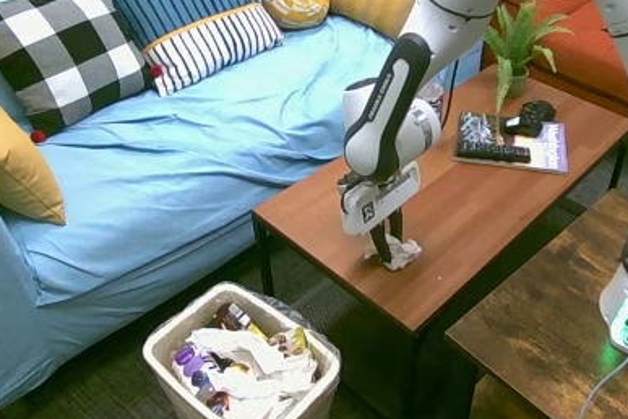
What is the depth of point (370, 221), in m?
1.14
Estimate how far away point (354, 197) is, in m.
1.11
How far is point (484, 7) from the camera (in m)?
0.88
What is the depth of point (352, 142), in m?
1.00
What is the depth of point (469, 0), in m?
0.87
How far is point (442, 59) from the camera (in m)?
0.91
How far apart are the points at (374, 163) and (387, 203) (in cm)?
20.9
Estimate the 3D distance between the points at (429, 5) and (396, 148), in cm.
21.9
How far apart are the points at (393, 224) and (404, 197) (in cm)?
5.9
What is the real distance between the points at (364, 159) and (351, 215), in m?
0.16
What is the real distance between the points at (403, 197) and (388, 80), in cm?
34.0
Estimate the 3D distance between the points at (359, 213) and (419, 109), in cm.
21.2
